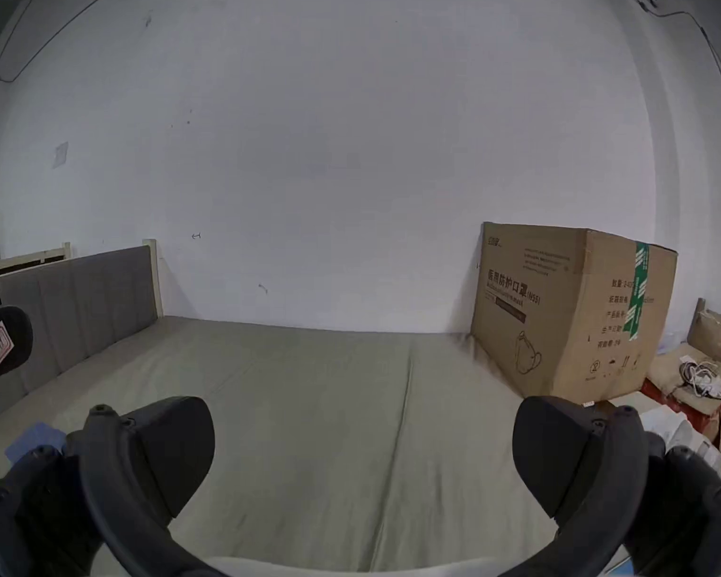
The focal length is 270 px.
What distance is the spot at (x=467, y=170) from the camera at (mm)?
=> 987 mm
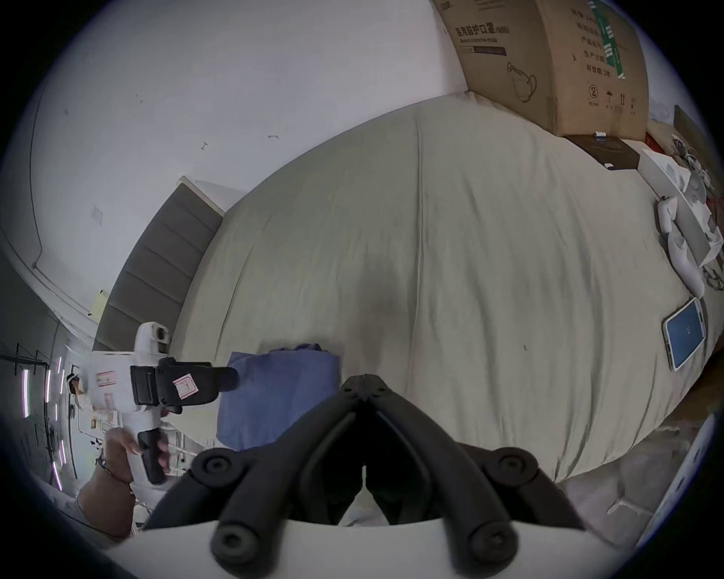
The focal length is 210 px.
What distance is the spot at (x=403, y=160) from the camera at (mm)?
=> 454 mm
